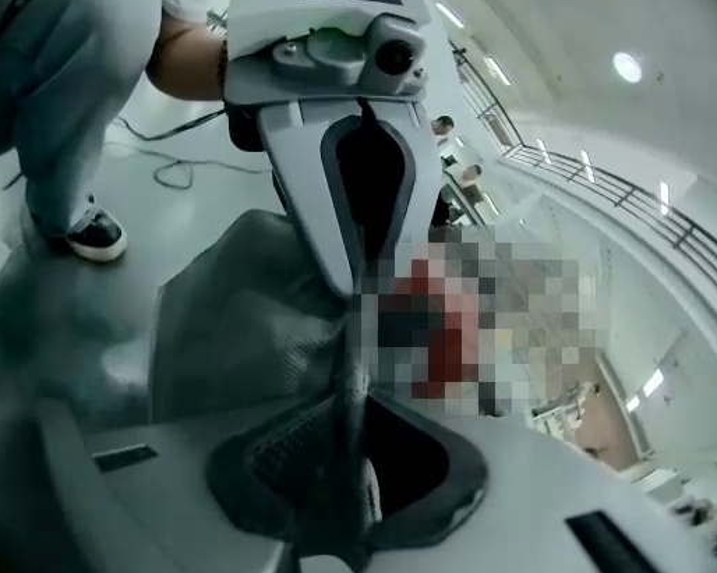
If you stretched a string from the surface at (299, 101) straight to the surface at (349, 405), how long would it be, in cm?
approx 14 cm
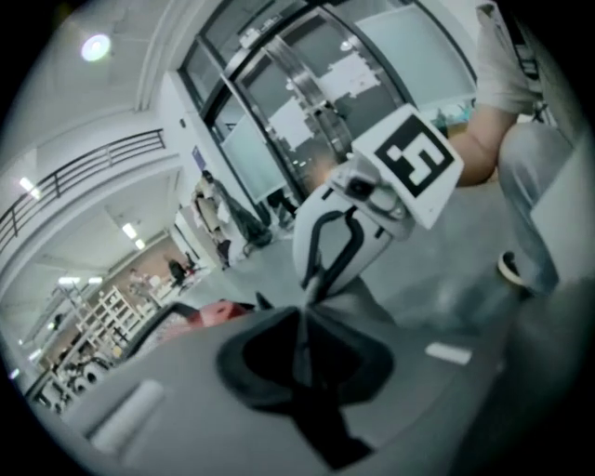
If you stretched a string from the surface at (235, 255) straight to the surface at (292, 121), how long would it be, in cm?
approx 200 cm
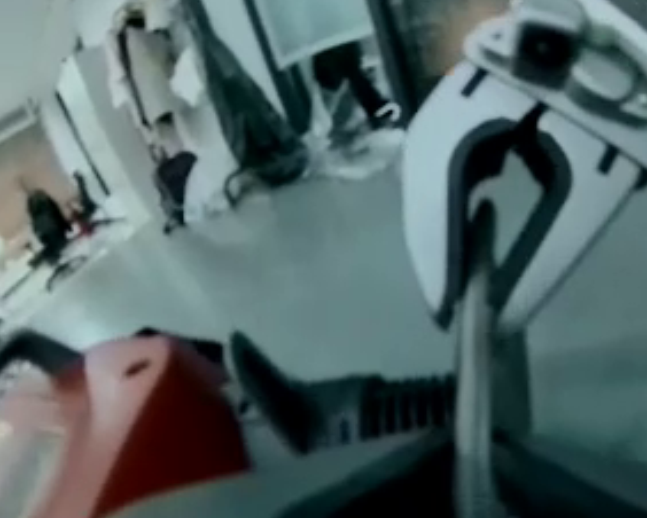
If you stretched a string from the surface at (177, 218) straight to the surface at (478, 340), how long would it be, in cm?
approx 236 cm
